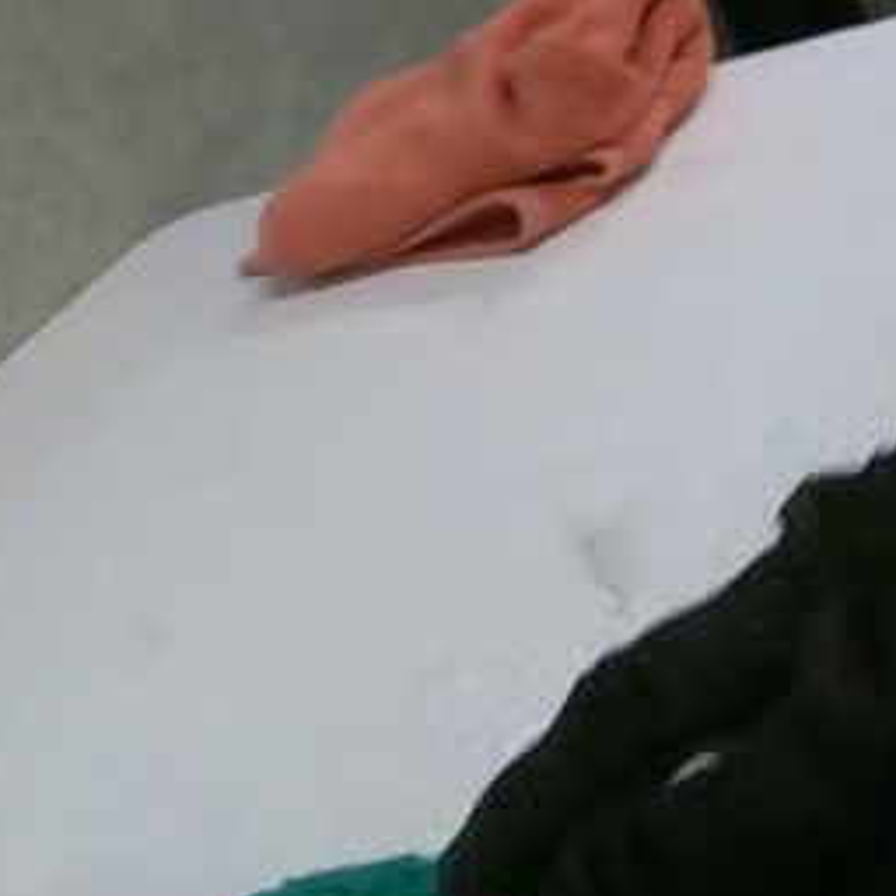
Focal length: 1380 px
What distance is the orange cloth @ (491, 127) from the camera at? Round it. The depth is 63 centimetres.
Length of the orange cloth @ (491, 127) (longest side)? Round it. It comes to about 26 centimetres.
